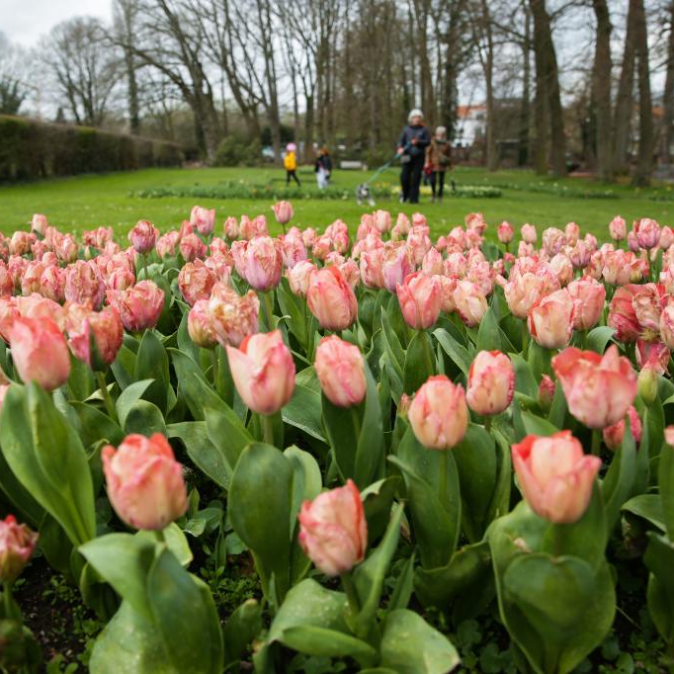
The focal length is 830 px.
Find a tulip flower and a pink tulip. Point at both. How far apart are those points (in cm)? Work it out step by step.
Tulip flower: at (334, 530), depth ≈ 58.8 cm
Pink tulip: at (144, 482), depth ≈ 57.3 cm
Difference in the image plane ≈ 13.7 cm
Depth difference = 58.8 - 57.3 = 1.5 cm
Distance = sqrt(difference in the image plane^2 + depth difference^2) = sqrt(13.7^2 + 1.5^2) = 13.8 cm
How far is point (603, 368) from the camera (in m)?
0.655
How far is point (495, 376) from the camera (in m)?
0.733
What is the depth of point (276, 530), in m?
0.726
